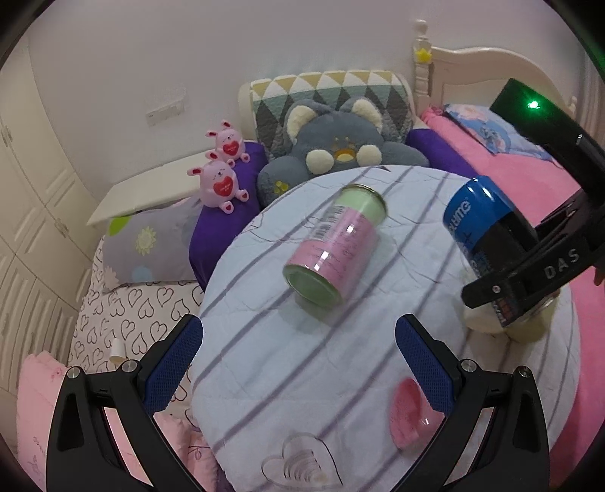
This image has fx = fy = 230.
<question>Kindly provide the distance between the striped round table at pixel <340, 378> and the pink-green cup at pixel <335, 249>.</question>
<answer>12.0 centimeters</answer>
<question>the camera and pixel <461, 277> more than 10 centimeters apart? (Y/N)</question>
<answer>Y</answer>
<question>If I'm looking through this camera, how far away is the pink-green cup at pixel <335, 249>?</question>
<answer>20.7 centimeters</answer>
